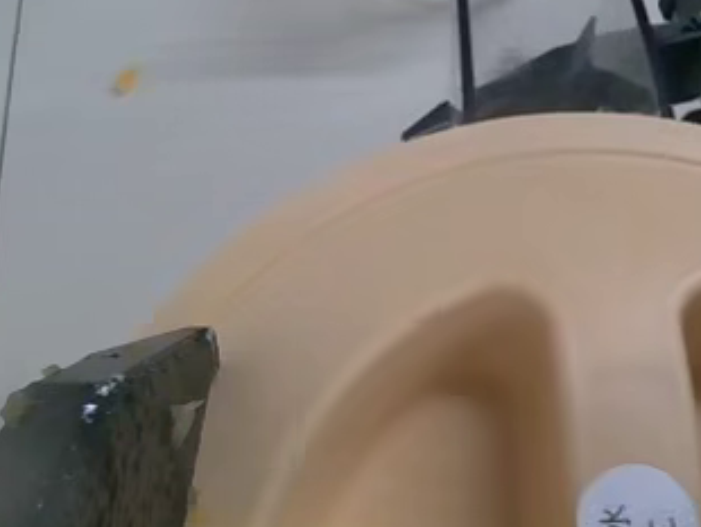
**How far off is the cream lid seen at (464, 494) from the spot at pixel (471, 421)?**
9 millimeters

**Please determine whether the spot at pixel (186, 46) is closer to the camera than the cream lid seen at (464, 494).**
No

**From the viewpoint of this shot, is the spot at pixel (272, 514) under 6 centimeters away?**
No

